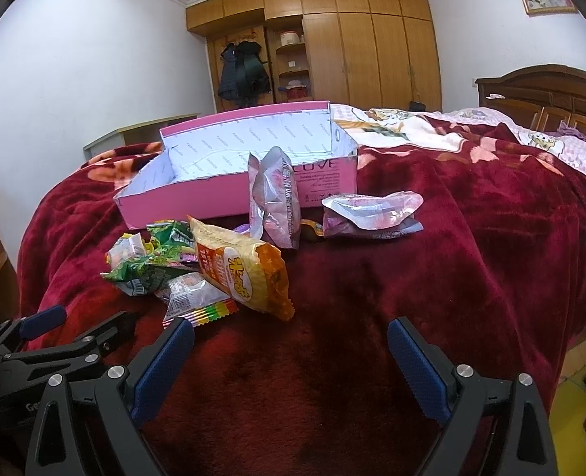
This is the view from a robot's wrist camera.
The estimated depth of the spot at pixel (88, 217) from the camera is 0.284 metres.
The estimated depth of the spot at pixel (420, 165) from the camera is 0.264 metres.
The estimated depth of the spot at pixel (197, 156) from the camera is 0.376 metres.
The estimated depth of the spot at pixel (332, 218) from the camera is 0.160 metres.
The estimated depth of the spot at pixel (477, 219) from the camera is 0.202 metres.
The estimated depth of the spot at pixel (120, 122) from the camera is 1.482 metres.
